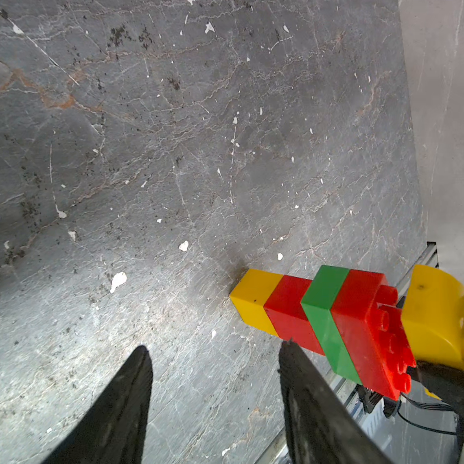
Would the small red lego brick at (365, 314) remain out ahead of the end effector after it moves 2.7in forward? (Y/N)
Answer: N
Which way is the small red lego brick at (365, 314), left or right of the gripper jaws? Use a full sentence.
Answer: To line up with the small red lego brick at (365, 314), the gripper must shift right.
